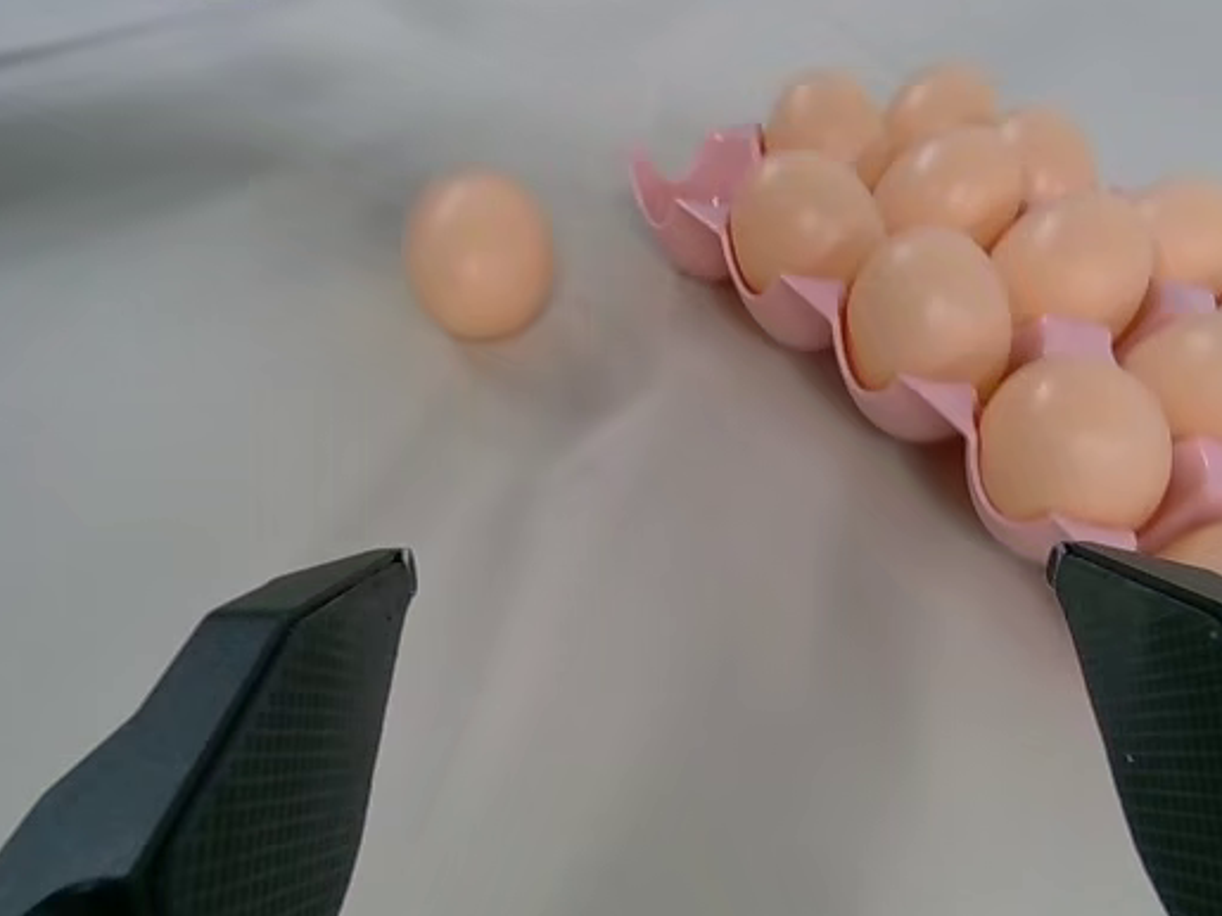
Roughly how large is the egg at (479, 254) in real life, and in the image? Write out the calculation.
Actual size ~ 4.2 cm
Opposite edges: (479, 174), (479, 340)
Apparent size = 340 - 174 = 166 px
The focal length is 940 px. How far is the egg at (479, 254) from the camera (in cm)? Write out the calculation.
Depth = focal length * actual size / apparent size = 940 * 4.2 / 166 = 23.8 cm
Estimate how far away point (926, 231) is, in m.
0.215
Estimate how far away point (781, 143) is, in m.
0.270
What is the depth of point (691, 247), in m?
0.260
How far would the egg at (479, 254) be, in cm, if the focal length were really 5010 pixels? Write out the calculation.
Depth = focal length * actual size / apparent size = 5010 * 4.2 / 166 = 126.8 cm
